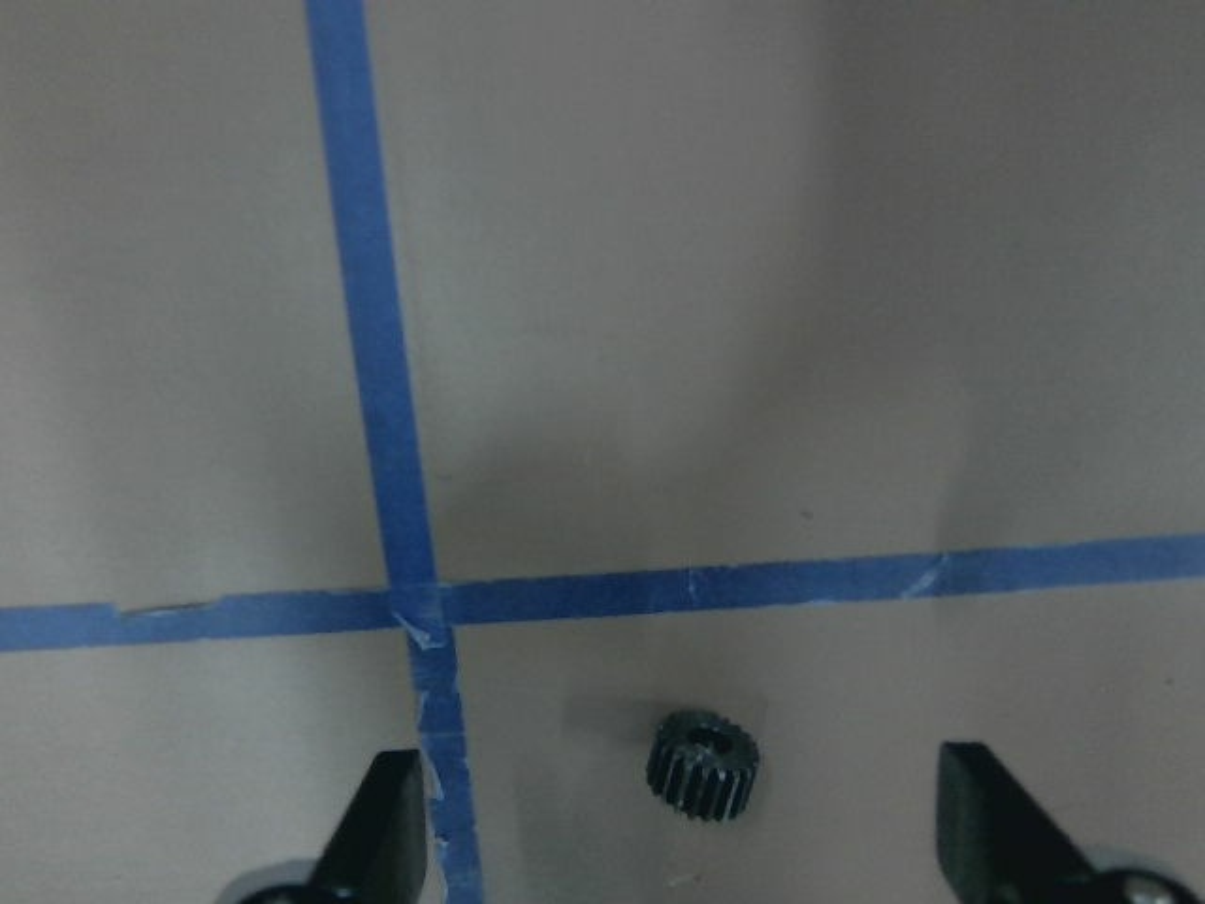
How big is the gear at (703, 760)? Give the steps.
True size ~ 2.1 cm
Opposite edges: (687, 817), (717, 715)
Size in the image = sqrt((717 - 687)**2 + (817 - 715)**2) = 106 px
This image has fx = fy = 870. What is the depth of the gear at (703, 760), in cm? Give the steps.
Depth = focal length * true size / size in the image = 870 * 2.1 / 106 = 17.2 cm
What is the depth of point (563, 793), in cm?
19.5
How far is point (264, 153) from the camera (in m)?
0.157
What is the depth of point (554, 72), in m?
0.153
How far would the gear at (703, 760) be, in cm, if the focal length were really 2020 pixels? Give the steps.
Depth = focal length * true size / size in the image = 2020 * 2.1 / 106 = 40.0 cm
